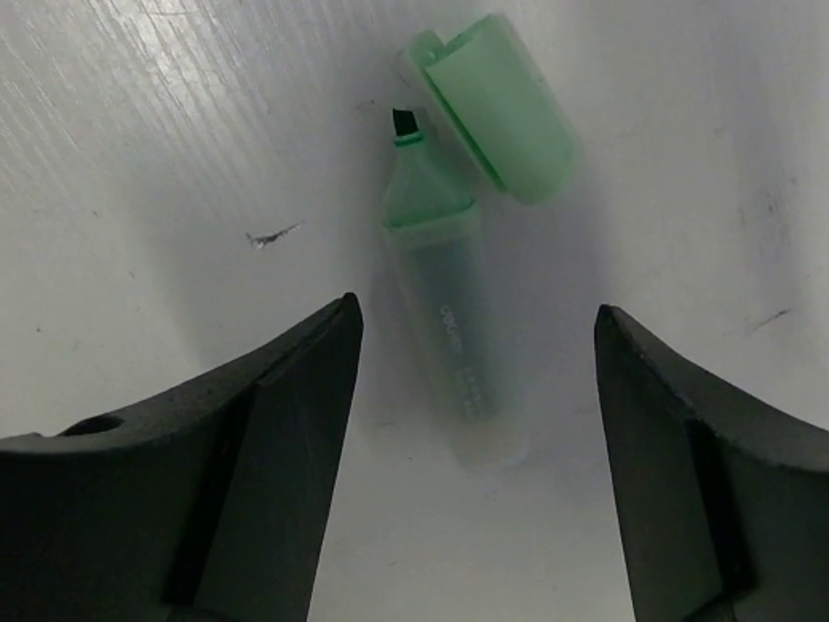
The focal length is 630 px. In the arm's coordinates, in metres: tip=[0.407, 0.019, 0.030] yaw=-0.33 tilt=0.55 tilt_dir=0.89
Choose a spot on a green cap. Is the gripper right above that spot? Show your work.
Green cap: at (489, 87)
Where the gripper would land: (472, 302)
Offset right in the picture ≈ 0.002 m
Offset up in the picture ≈ 0.053 m
Picture right, in the arm's axes = (cos(yaw), sin(yaw)) = (cos(-0.33), sin(-0.33)) = (0.946, -0.324)
Picture up, in the arm's axes = (-sin(yaw), cos(yaw)) = (0.324, 0.946)
Move = offset right * picture right + offset up * picture up = 0.002 * (0.946, -0.324) + 0.053 * (0.324, 0.946) = (0.019, 0.049) m
Target = tip + move = (0.407, 0.019) + (0.019, 0.049) = (0.426, 0.068) m
Length of the move = sqrt(0.019^2 + 0.049^2) = 0.053 m
Lined up (within 0.02 m)? 0.053 >= 0.02, so no
